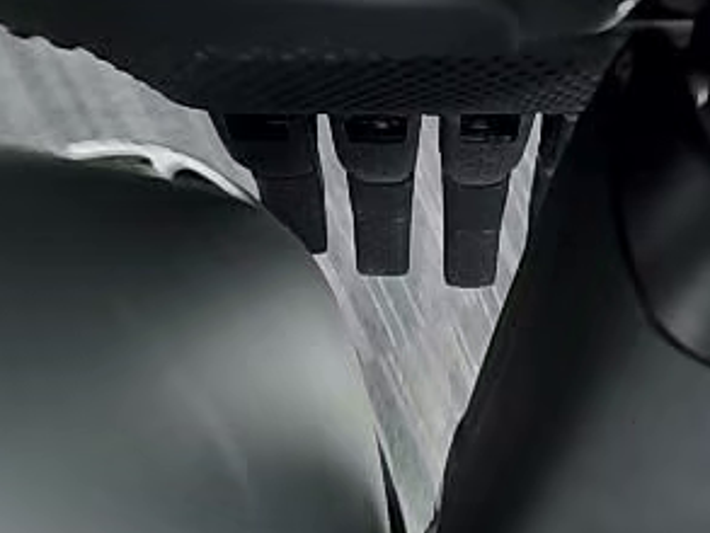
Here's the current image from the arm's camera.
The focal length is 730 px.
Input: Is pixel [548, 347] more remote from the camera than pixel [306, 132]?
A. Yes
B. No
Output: B. No
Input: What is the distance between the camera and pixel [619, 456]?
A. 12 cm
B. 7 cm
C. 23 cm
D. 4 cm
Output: B. 7 cm
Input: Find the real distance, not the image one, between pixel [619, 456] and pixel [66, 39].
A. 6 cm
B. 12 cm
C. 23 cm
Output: A. 6 cm
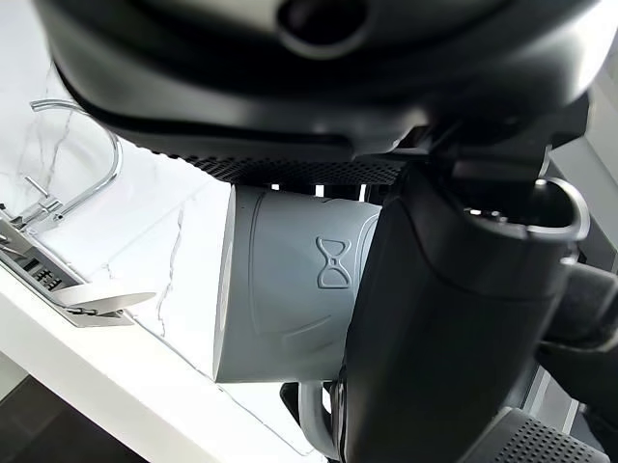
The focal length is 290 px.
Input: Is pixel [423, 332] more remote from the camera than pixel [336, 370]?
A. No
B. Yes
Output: A. No
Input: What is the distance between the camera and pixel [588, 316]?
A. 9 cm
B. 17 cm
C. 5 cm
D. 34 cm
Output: A. 9 cm
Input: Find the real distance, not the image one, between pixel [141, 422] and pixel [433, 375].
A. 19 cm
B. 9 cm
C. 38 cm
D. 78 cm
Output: C. 38 cm
